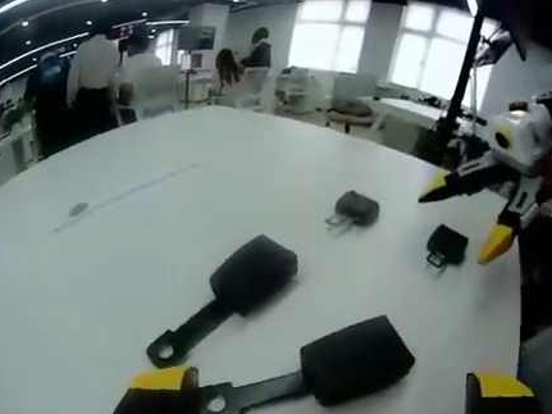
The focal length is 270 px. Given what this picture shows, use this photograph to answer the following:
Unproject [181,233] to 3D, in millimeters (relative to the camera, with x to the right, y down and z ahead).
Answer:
(-117, 30, 320)

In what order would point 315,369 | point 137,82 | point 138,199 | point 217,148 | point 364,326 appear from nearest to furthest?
1. point 315,369
2. point 364,326
3. point 138,199
4. point 217,148
5. point 137,82

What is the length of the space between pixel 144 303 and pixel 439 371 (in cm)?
27.1

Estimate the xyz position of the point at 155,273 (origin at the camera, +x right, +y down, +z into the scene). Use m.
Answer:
(-0.128, 0.064, 0.260)

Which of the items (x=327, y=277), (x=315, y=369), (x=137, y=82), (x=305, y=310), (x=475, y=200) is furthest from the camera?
(x=137, y=82)

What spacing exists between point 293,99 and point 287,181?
14.737ft

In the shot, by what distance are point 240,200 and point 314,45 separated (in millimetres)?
5334

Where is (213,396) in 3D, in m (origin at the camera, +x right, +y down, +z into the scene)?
(-0.049, 0.125, 0.150)

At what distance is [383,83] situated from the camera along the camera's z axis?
415.6 cm

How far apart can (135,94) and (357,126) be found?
2292 millimetres

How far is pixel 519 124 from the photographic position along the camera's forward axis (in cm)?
19.9

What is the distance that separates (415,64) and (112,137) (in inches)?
180.36

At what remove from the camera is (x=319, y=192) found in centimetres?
42.4

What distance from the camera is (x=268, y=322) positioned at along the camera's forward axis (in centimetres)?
21.4

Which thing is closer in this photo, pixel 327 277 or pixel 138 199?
pixel 327 277

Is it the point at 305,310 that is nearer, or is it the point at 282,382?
the point at 282,382

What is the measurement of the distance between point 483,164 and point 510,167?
1.50 inches

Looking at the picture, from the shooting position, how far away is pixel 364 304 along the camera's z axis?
231 mm

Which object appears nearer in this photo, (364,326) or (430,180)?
(364,326)

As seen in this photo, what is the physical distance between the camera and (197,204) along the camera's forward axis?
1.256 feet

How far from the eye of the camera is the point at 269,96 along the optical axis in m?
4.168

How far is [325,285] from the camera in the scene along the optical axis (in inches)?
9.98

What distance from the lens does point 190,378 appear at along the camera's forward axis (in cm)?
9.0
